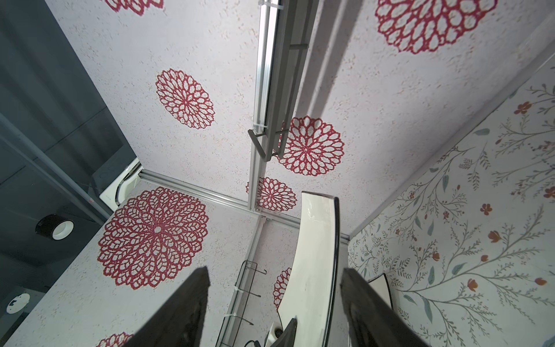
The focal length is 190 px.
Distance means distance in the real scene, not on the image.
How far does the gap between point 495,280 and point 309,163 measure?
41.9cm

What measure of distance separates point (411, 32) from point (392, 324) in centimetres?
42.4

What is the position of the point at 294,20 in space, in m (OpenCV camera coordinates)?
(0.025, -0.186, 0.258)

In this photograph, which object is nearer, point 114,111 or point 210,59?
point 210,59

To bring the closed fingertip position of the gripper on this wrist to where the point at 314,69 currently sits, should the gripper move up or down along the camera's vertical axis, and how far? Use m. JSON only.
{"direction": "up", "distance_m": 0.247}

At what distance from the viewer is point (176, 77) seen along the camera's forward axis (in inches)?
19.53

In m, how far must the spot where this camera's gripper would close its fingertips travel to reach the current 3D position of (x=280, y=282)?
0.705

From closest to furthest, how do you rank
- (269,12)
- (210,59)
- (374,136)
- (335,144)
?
(269,12) → (210,59) → (374,136) → (335,144)

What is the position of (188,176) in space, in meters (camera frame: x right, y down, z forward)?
(-0.372, 0.029, 0.823)

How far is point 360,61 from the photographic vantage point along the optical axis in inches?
14.87

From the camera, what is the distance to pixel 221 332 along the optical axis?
58.0 centimetres

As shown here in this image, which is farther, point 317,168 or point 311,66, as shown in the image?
point 317,168

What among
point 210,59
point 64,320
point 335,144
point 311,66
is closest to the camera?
point 311,66

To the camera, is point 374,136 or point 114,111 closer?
point 374,136

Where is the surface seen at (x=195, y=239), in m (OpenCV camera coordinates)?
(-0.313, 0.255, 0.755)

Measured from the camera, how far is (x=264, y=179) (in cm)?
70.5

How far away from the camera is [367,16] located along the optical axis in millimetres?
328

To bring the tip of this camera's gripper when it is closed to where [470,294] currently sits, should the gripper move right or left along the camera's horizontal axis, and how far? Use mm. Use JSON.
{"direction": "right", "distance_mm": 291}

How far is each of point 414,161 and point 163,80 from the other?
68.3 cm

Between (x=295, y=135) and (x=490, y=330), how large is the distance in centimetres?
46.2

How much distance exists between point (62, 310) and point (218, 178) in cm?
58.1

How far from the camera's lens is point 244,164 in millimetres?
674

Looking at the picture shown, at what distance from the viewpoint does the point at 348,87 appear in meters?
0.417

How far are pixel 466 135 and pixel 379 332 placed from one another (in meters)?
0.460

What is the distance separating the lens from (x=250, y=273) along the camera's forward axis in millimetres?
690

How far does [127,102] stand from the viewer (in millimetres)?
602

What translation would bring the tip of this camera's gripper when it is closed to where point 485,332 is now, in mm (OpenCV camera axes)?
(280, 153, 163)
